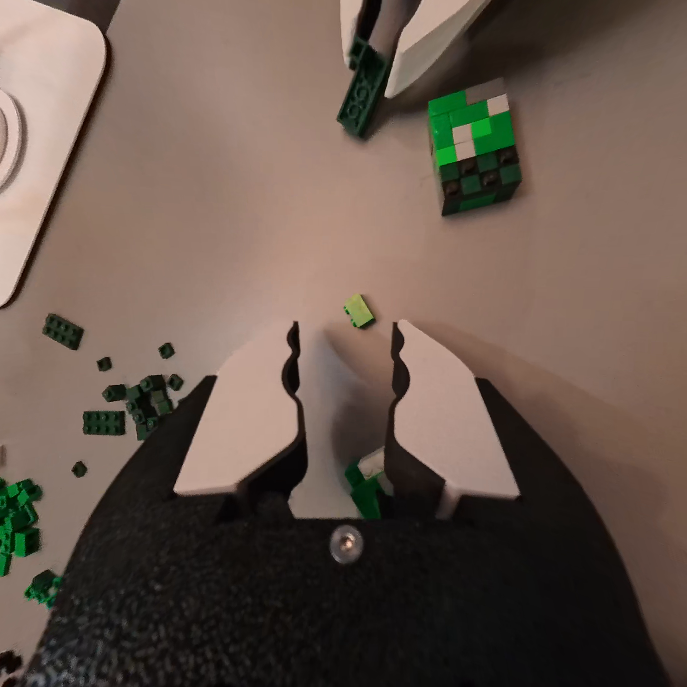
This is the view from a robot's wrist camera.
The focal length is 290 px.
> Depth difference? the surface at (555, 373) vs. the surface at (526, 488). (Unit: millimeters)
roughly 72 mm
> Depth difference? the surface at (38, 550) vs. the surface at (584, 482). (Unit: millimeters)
roughly 81 mm
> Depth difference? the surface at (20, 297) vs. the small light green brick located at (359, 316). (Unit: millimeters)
roughly 72 mm
